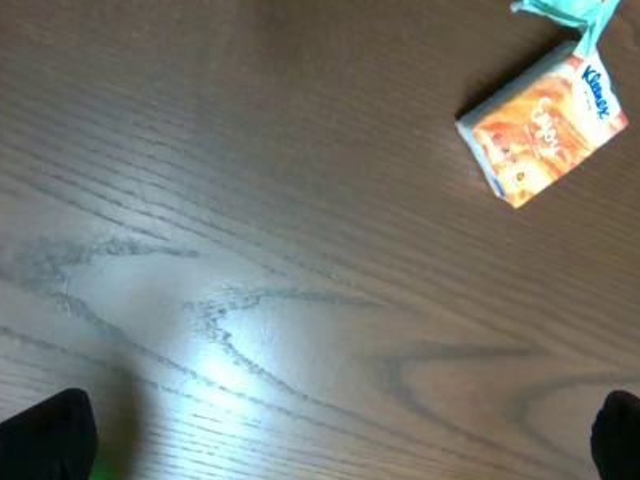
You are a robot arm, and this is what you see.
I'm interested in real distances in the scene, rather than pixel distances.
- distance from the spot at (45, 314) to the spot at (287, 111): 0.168 m
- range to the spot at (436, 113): 0.274 m
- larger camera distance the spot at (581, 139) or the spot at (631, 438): the spot at (581, 139)
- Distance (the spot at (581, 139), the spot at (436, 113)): 0.074 m
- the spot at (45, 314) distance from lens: 0.284 m
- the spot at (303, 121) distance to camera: 0.268 m
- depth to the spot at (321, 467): 0.337 m
